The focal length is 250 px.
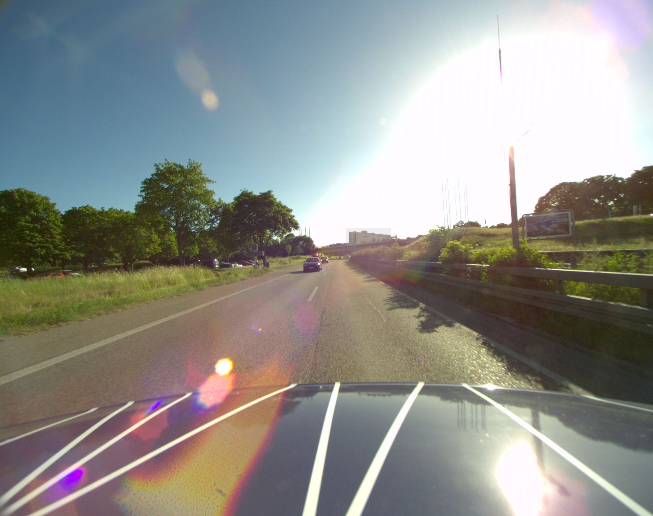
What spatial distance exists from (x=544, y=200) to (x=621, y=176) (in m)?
17.4

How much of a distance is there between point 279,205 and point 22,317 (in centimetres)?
3451

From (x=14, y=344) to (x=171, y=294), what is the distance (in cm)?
579

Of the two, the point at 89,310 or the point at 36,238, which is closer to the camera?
the point at 89,310

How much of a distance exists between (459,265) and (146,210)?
30.3 metres

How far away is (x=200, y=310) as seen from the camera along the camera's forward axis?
8.53 metres

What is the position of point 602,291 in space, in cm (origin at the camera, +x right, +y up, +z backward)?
(414, -51, -350)

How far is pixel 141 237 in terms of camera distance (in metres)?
44.5

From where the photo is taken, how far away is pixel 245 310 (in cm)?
831

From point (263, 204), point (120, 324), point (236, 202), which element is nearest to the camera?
point (120, 324)

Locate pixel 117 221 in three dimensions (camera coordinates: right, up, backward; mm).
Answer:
(-34856, 6161, -43216)

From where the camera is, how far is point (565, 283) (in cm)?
410

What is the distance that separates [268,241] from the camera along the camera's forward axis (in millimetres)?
41959

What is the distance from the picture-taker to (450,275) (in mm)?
8579

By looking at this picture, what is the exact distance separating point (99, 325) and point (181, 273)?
11.0 m

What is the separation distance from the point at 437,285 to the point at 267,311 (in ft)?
20.5

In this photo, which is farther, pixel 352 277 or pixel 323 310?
pixel 352 277

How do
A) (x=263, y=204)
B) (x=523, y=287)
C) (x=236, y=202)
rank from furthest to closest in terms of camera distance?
(x=263, y=204), (x=236, y=202), (x=523, y=287)

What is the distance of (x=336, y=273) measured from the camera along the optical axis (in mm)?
22979

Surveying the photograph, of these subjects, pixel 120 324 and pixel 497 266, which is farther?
pixel 120 324

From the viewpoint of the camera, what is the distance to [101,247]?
4458cm

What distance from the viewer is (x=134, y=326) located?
6843mm

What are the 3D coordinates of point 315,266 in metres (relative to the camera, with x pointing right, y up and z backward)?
(-1.12, -0.88, -26.19)
